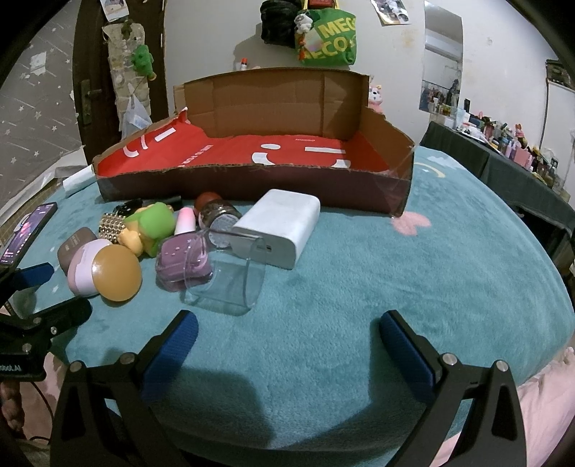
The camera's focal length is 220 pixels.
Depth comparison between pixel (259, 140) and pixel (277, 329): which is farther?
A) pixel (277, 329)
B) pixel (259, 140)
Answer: B
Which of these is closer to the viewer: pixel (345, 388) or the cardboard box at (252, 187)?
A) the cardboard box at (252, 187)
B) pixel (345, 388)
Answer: B
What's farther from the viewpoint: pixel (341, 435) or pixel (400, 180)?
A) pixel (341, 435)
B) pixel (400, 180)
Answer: B
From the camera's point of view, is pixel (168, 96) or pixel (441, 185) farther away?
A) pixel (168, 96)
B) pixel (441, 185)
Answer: A
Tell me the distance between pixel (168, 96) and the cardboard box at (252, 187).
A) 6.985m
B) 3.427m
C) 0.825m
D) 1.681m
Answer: D
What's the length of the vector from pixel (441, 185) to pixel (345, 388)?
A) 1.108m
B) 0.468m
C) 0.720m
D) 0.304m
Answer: D
